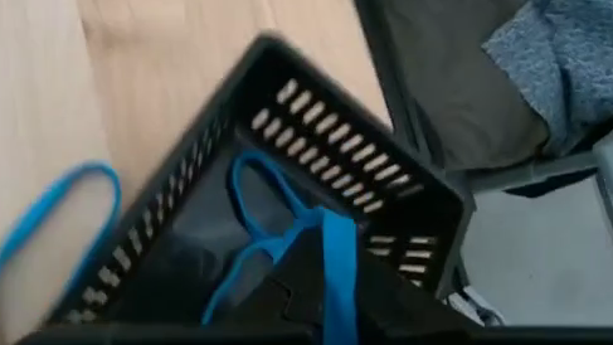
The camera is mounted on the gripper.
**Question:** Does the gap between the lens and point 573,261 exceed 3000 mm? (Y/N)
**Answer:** N

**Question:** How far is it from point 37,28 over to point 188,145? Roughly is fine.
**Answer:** Approximately 96 mm

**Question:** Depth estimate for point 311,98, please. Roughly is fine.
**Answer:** Approximately 159 mm

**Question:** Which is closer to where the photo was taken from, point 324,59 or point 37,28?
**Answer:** Point 37,28

